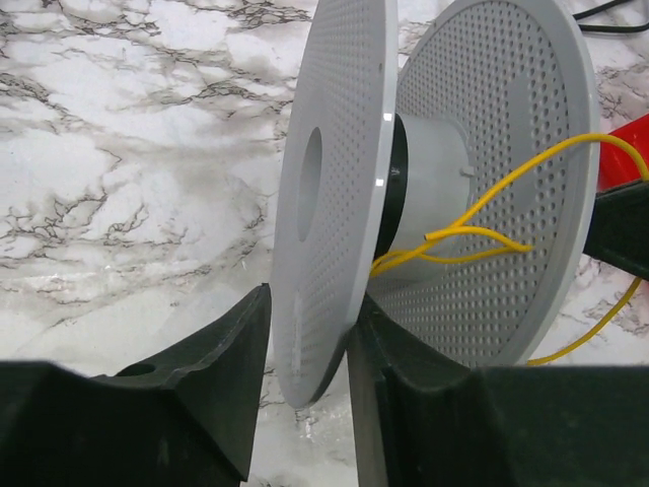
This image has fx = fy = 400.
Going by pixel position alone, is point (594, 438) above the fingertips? no
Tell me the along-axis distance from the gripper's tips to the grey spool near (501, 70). 6.7 cm
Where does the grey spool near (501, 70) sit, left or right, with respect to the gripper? right
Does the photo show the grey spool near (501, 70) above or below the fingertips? above
